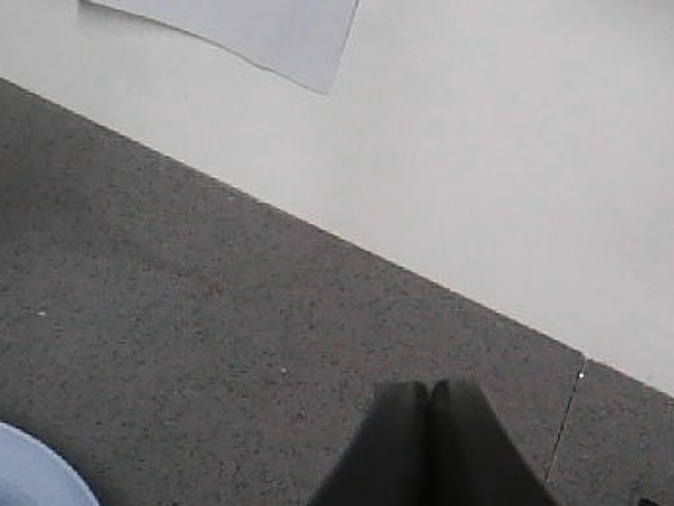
Query: depth of the point at (425, 244)
(Unit: m) Round it.
Result: The depth is 0.71 metres.
Query: Between the point at (640, 151) and the point at (219, 300), how far is it? (Unit: m) Round it.
Result: That's roughly 0.30 metres.
Query: Of the point at (588, 66) and the point at (196, 116), which sits deeper in the scene?
Result: The point at (196, 116), by depth.
Query: From this vantage point, how far off is the point at (481, 159)? (Unit: m) Round it.
Result: About 0.65 metres from the camera.
Query: Report the depth value at the point at (219, 300). (Unit: m) Round it.
Result: 0.65 metres, roughly.
